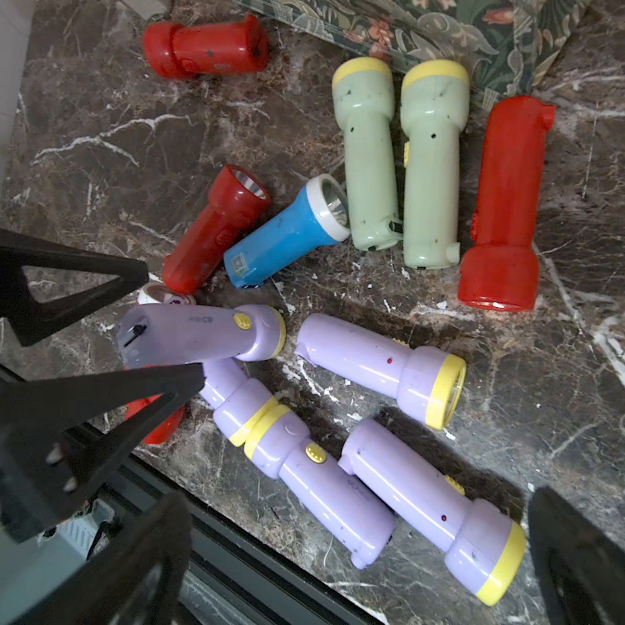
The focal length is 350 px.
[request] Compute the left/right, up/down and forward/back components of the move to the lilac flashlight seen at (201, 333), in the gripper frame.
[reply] 4.2 inches left / 1.1 inches down / 5.5 inches forward
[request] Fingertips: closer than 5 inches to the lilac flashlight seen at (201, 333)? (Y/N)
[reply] N
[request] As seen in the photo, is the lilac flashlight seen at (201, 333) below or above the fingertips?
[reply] above
